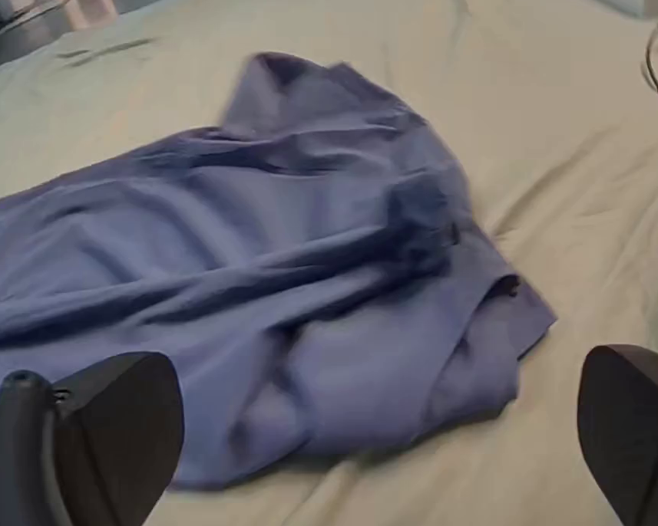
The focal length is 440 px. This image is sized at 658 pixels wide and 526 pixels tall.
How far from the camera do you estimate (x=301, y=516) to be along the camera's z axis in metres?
0.195

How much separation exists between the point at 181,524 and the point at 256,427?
2.98 inches

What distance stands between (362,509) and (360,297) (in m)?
0.107

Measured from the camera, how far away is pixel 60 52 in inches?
33.15

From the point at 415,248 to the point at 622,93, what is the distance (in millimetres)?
253

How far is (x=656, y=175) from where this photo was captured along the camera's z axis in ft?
0.797

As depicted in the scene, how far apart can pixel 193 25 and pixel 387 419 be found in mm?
710

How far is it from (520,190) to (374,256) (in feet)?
0.392

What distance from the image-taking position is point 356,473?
0.201m

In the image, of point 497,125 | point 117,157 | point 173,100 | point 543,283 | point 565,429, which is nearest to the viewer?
point 565,429

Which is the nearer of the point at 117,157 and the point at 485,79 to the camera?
the point at 485,79

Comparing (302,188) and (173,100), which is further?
(173,100)

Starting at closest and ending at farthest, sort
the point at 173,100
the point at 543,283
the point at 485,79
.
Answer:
the point at 543,283
the point at 485,79
the point at 173,100

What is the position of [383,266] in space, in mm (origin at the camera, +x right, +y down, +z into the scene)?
(29, 2, 232)

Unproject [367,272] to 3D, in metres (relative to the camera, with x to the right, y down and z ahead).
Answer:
(0.020, 0.005, 0.233)

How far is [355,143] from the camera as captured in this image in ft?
1.098

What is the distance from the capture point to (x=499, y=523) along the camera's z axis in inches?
6.64

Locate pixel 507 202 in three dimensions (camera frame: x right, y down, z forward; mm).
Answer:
(117, -37, 270)

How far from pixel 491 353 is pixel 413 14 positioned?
0.447m

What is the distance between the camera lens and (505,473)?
0.181m

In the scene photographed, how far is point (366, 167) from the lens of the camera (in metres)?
0.315

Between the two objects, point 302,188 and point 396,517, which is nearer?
point 396,517

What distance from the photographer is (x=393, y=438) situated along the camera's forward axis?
18.9cm
